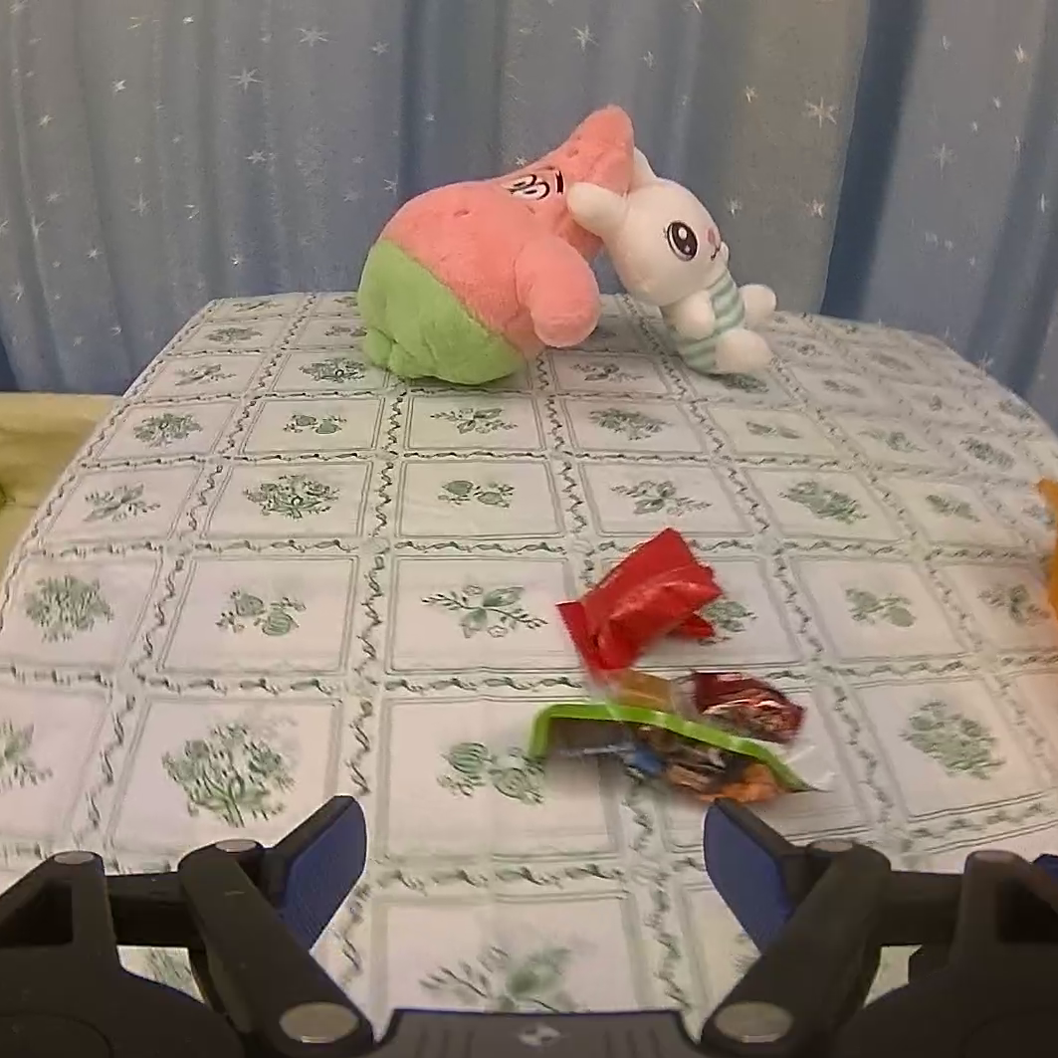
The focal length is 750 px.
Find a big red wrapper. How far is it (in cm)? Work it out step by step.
Pixel: (659, 586)
Endpoints: (577, 647), (695, 560)
Size in the image = √((695 - 577)² + (647 - 560)²) = 147 px
Actual size ≈ 6.2 cm
Distance from the camera = focal length · actual size / size in the image = 750 · 6.2 / 147 = 31.6 cm
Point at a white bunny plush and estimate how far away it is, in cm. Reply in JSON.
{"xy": [659, 235], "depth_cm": 45.3}
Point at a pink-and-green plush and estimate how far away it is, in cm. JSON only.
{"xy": [477, 276], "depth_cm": 42.1}
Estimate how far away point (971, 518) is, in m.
0.422
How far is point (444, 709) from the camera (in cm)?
29.0
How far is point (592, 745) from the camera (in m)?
0.250
